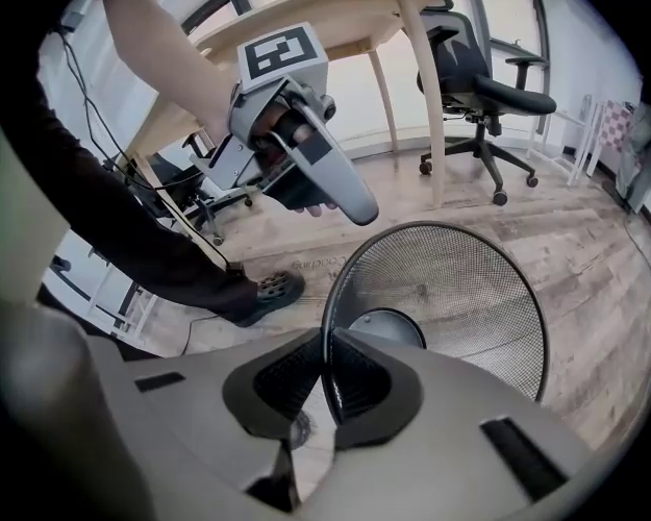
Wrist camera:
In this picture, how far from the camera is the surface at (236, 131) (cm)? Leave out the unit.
8.9

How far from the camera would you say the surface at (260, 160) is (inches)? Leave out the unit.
4.7

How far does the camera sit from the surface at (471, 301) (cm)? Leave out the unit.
31.0

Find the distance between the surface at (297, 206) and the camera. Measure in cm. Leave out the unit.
19.1

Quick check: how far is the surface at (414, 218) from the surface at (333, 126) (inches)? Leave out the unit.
45.2

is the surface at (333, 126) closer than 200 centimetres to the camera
Yes

